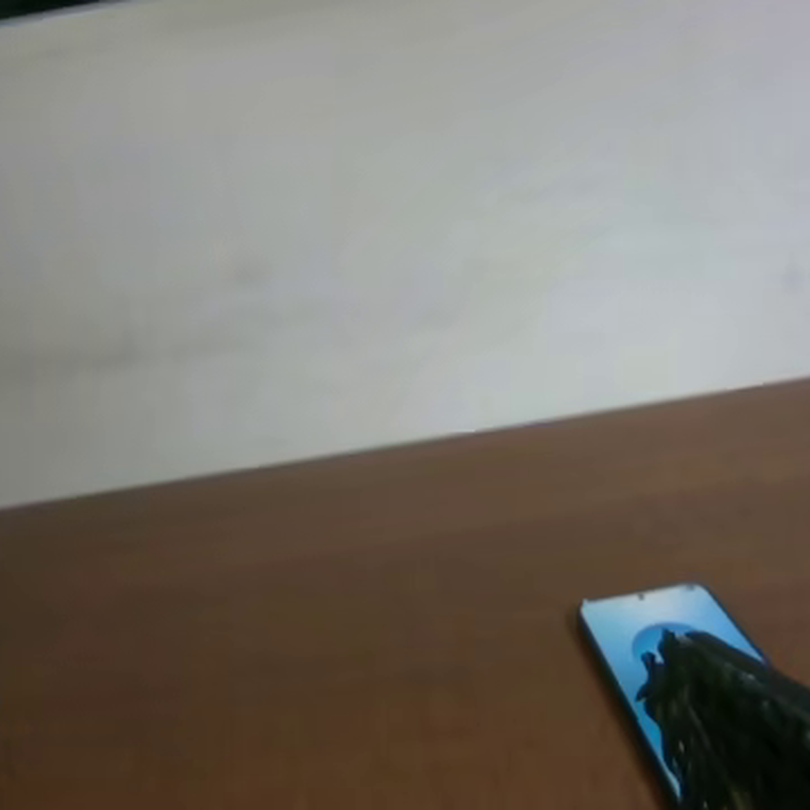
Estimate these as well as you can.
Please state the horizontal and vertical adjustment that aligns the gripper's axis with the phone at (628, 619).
6.4 in to the right / 8.3 in down
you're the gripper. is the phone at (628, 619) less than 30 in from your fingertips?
Yes
